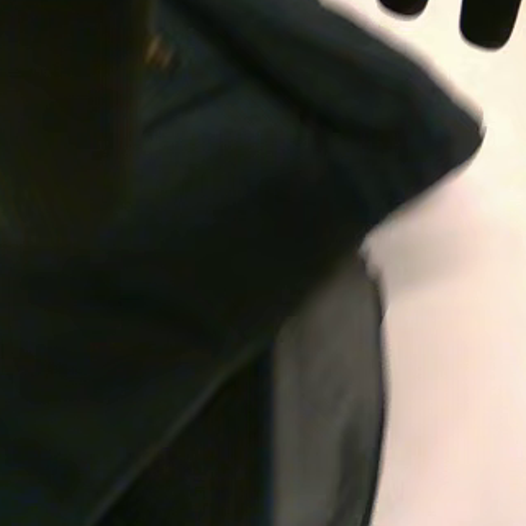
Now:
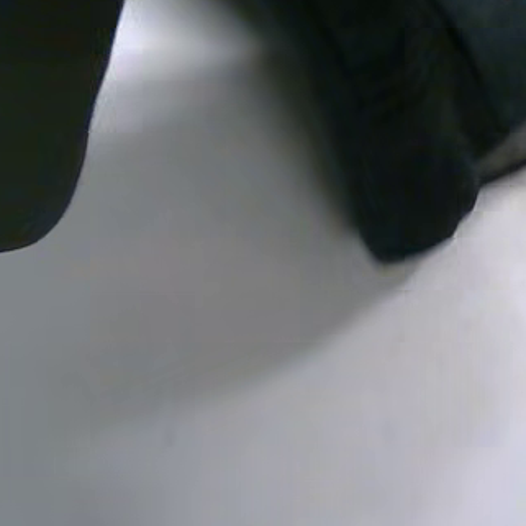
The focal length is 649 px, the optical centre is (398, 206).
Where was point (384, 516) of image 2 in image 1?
out of view
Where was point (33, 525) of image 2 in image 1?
out of view
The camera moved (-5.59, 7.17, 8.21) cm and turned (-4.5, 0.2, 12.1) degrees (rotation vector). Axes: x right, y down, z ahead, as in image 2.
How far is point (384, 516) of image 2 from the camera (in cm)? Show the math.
Match in image 1: out of view, so can't triangulate
Depth by eye ≈ 14.7 cm
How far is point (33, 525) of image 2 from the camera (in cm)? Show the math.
Match in image 1: out of view, so can't triangulate
Depth by eye ≈ 11.7 cm
